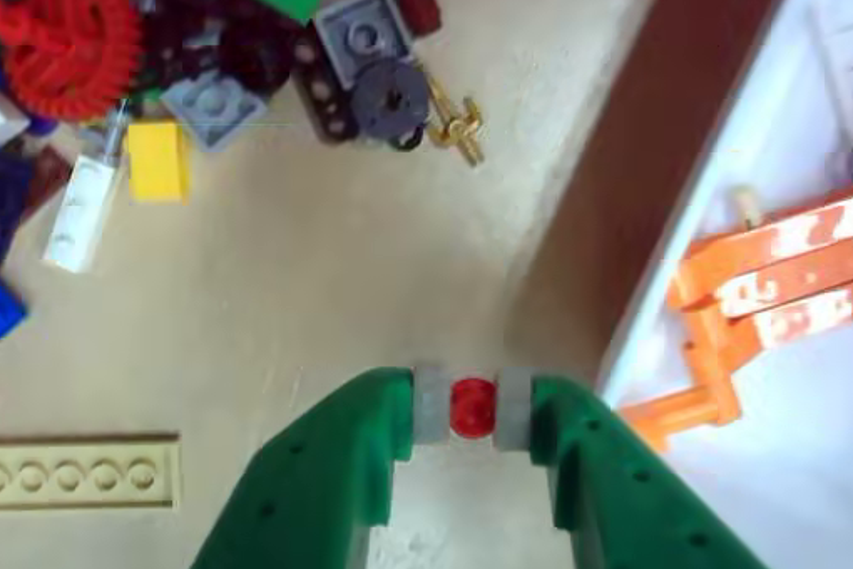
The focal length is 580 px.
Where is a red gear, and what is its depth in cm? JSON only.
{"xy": [66, 41], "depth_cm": 12.7}
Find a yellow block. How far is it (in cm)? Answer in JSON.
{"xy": [158, 159], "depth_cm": 13.6}
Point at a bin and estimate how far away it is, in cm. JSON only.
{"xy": [798, 149], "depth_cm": 13.3}
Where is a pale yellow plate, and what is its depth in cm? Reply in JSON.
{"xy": [67, 474], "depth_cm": 15.3}
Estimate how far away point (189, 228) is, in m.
0.142
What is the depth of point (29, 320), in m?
0.147
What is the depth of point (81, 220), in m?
0.141
